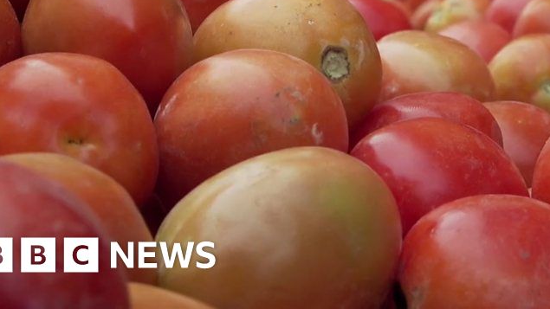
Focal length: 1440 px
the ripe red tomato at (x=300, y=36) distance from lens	0.525 m
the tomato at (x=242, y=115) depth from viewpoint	0.462 m
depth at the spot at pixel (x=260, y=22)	0.528 m
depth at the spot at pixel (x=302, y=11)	0.532 m
